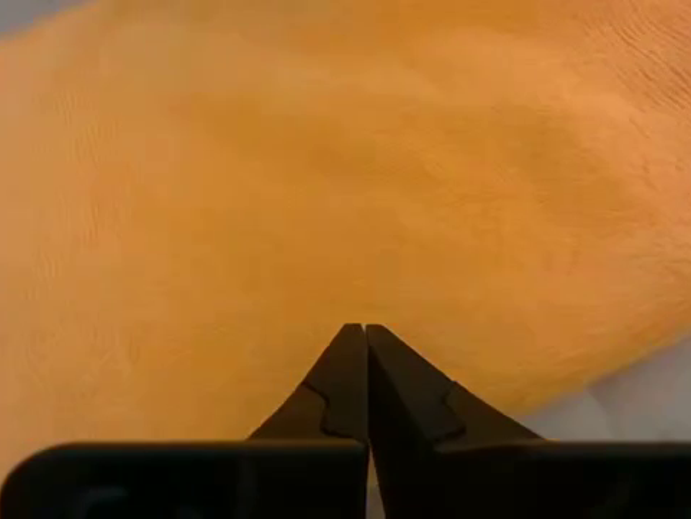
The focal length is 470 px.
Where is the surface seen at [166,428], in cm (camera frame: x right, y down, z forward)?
(-4.6, 4.4, 11.8)

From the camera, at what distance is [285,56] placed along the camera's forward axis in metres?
0.165

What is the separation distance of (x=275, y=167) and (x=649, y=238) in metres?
0.107

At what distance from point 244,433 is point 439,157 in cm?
9.5

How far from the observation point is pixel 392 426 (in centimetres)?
7.7

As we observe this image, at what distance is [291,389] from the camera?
119 mm

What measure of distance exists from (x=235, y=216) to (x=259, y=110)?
4.0 cm

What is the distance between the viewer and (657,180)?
0.430ft

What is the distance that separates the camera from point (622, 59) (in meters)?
0.148

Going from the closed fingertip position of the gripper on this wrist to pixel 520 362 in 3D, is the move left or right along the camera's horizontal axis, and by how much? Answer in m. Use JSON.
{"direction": "right", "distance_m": 0.037}

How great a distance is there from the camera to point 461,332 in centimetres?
12.0

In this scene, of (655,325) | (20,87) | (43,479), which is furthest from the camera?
(20,87)

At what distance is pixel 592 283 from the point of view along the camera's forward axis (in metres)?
0.122

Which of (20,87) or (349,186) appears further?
(20,87)

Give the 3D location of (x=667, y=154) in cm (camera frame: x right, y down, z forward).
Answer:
(9.0, -2.9, 13.4)

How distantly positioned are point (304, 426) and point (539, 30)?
152mm

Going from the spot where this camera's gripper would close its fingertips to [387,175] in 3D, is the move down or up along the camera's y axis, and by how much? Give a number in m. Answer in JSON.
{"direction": "up", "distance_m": 0.045}

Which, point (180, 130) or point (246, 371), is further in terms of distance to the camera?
point (180, 130)

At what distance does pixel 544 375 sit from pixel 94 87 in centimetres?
18.0

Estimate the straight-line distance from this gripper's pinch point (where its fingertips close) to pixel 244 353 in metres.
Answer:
0.037

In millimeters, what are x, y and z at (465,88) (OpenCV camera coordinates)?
(38, -54, 150)

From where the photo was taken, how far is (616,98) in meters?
0.143

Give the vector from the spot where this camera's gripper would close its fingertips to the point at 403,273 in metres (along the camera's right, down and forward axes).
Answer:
(0.010, -0.015, 0.019)

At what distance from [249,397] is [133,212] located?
0.072m

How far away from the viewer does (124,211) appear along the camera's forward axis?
0.148 m

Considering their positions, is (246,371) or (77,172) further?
(77,172)

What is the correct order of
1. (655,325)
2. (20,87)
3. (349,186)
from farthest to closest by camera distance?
(20,87), (349,186), (655,325)
